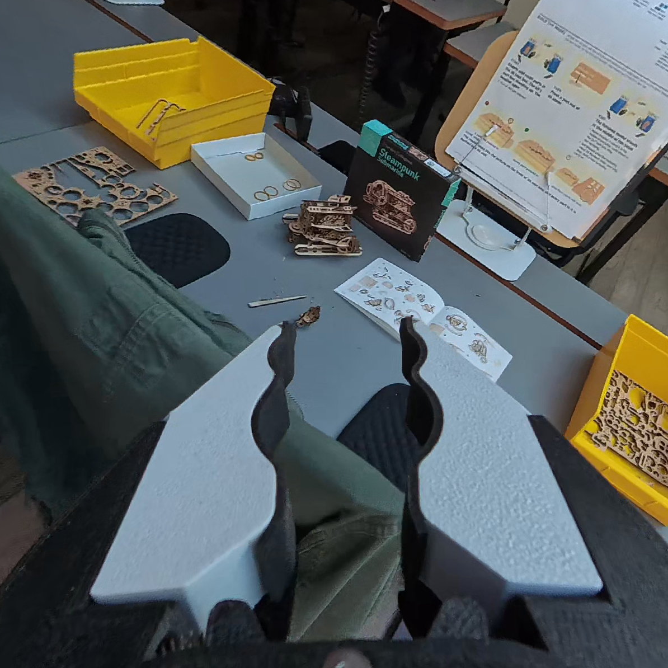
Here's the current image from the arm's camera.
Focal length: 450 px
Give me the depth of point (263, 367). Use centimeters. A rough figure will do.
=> Around 11 cm.
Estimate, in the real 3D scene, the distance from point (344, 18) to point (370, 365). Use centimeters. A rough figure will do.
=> My estimate is 416 cm.
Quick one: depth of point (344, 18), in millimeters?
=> Close to 3921 mm.
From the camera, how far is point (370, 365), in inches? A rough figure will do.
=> Depth: 27 in.
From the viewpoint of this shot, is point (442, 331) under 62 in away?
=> yes
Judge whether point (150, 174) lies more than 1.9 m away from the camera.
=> no
